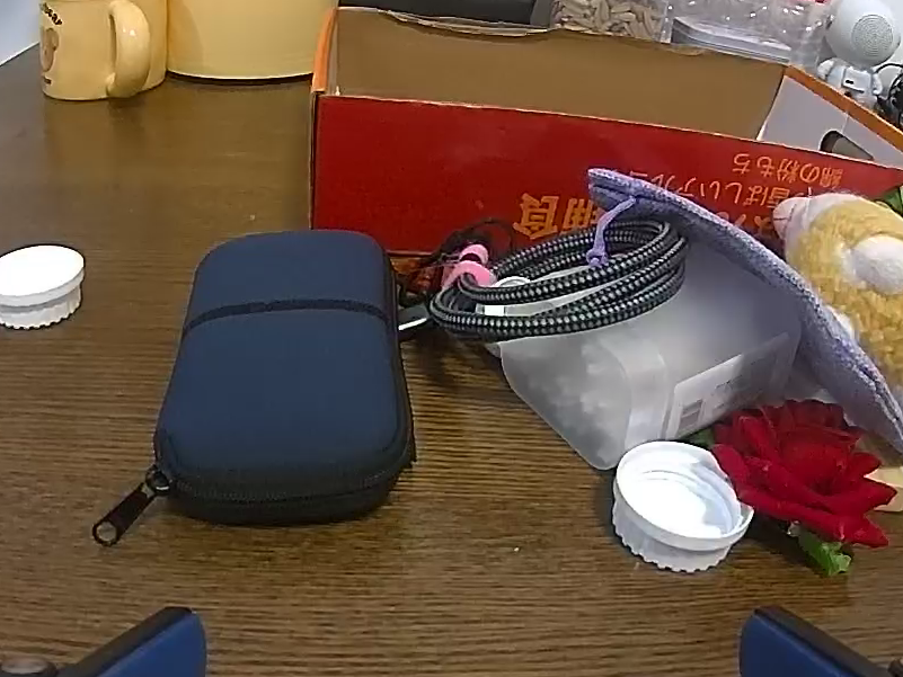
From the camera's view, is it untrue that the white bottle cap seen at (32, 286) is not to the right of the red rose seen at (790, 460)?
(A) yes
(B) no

B

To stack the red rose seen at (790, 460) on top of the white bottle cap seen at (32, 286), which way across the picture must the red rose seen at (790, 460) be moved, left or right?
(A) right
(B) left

B

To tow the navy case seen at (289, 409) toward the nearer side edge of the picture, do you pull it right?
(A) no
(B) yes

A

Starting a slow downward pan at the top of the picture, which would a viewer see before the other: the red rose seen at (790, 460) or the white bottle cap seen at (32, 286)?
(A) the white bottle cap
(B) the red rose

A

